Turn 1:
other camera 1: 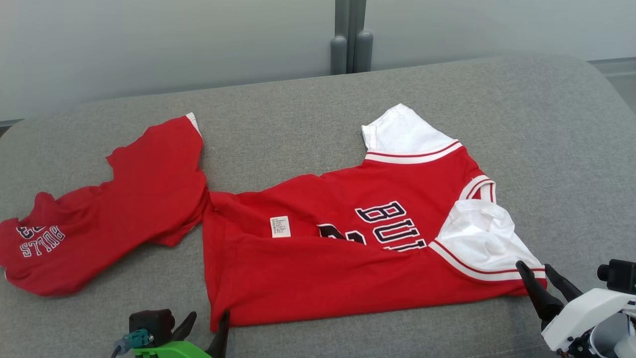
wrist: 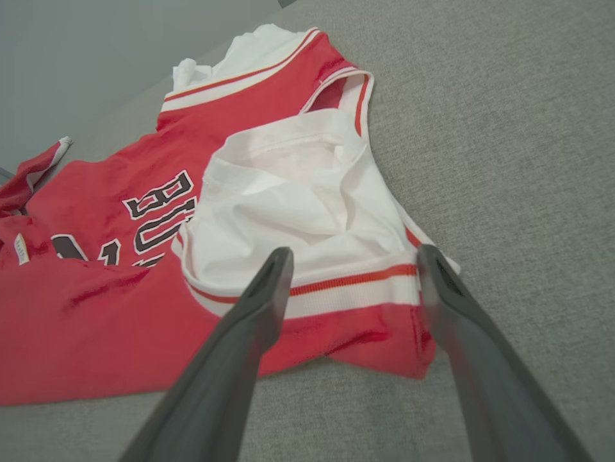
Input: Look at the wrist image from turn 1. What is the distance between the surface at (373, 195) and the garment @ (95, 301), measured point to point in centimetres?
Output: 19.4
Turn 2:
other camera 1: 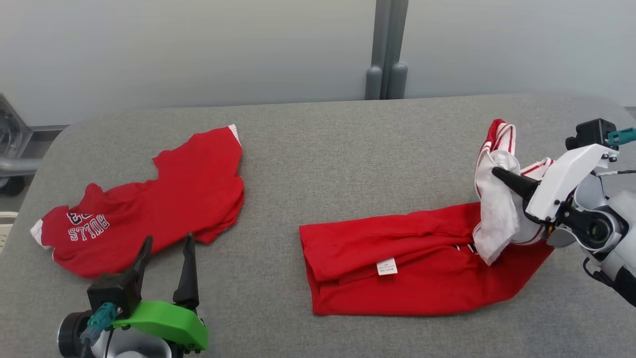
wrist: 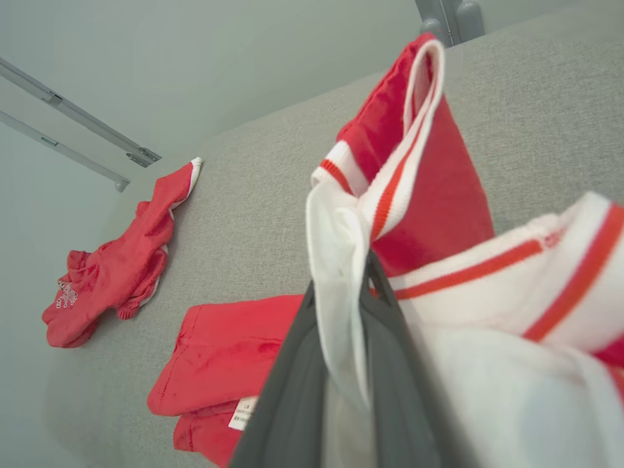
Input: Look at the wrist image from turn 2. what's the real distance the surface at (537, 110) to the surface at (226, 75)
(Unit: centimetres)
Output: 71.8
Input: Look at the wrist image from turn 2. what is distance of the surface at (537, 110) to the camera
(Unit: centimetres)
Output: 23.9
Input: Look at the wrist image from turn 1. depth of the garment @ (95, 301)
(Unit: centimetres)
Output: 21.7
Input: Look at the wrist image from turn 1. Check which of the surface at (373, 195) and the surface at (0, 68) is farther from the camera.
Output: surface at (0, 68)
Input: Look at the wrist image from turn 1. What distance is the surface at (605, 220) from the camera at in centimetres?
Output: 11.1
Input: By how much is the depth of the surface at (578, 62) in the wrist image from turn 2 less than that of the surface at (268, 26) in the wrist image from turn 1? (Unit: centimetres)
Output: 8.7
